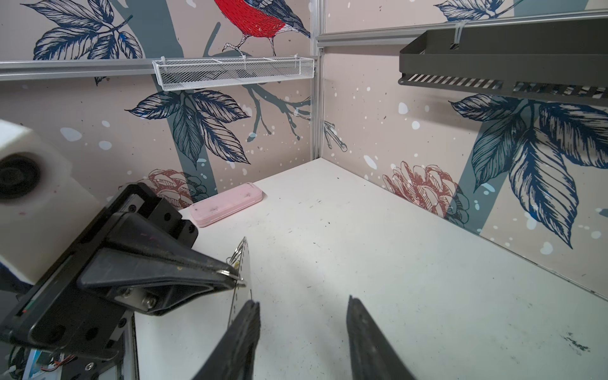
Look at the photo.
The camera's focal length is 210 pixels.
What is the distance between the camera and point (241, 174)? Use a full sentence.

The scene depth at point (241, 174) is 81.1 centimetres.

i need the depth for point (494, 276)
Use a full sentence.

Point (494, 276) has a depth from the camera of 44.4 centimetres.

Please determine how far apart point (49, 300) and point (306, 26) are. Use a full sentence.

The Euclidean distance from point (49, 300) to point (306, 26) measures 88.2 centimetres.

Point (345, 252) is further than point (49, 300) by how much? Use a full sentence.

Point (345, 252) sits deeper in the scene than point (49, 300), by 38.9 centimetres.

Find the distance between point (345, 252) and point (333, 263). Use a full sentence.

The distance of point (345, 252) from point (333, 263) is about 4.2 centimetres.

